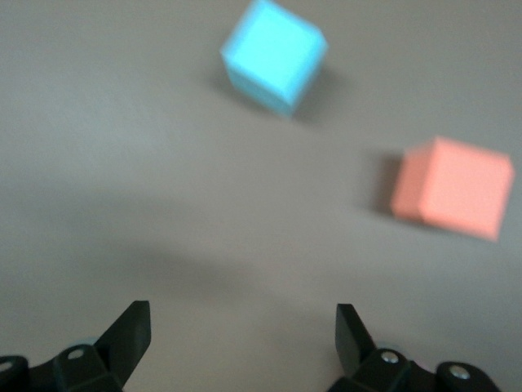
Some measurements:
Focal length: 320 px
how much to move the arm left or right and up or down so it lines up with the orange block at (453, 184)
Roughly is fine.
For a straight-on approach to the orange block at (453, 184), shift the end effector 0.15 m to the right and 0.07 m up.
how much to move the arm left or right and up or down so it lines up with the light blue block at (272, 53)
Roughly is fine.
For a straight-on approach to the light blue block at (272, 53), shift the end effector 0.02 m to the right and 0.17 m up.
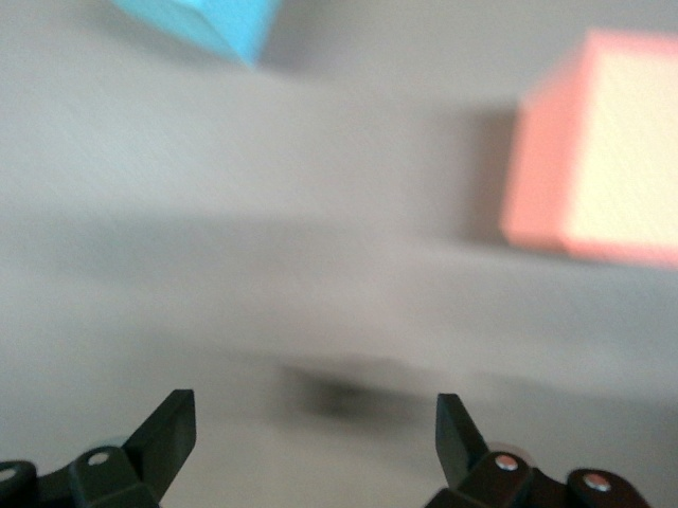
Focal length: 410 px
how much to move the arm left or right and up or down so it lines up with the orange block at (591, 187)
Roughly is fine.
For a straight-on approach to the orange block at (591, 187), shift the end effector 0.08 m to the right and 0.09 m up.
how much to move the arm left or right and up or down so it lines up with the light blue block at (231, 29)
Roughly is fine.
For a straight-on approach to the light blue block at (231, 29), shift the end effector 0.03 m to the left and 0.15 m up.
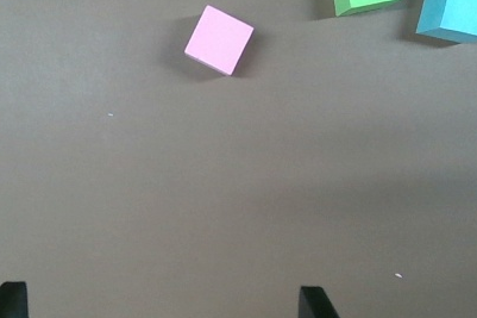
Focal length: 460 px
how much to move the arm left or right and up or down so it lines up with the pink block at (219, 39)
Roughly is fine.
For a straight-on approach to the pink block at (219, 39), shift the end effector 0.04 m to the right and 0.14 m up.
